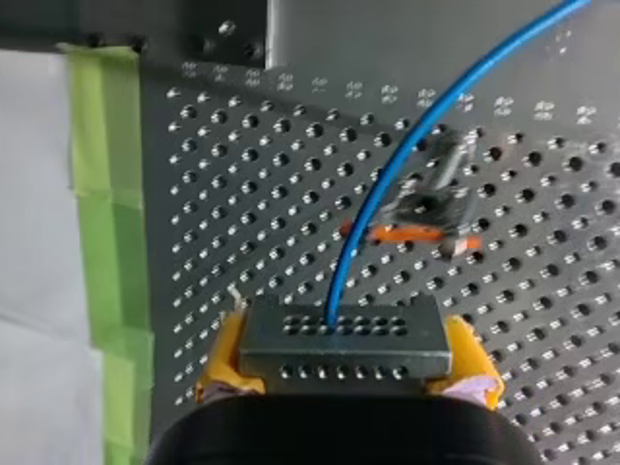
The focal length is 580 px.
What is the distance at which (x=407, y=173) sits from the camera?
0.326 m

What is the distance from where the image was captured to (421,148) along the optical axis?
0.322m

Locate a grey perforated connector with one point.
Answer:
[345,338]

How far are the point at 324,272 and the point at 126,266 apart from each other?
0.142m

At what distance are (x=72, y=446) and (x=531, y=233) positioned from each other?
398mm

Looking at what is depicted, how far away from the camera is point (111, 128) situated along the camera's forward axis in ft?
1.236

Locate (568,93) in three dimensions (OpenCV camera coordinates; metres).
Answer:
(0.129, -0.069, 0.288)

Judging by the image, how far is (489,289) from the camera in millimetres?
330

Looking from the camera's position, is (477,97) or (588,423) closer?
(477,97)

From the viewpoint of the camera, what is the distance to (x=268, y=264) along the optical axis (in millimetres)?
371

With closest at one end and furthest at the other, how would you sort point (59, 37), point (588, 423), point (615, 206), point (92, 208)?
point (615, 206) → point (588, 423) → point (59, 37) → point (92, 208)

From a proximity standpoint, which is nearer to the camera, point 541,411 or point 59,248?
point 541,411

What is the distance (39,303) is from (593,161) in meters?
0.386

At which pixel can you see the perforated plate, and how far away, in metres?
[603, 320], 0.315 metres

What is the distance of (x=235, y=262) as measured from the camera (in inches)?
14.90

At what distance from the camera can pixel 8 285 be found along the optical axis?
448mm

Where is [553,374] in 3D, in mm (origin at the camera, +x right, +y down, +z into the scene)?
(142, 83, 333)

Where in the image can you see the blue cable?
[390,171]

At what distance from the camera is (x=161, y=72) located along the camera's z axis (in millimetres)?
354

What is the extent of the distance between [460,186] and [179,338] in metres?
0.221
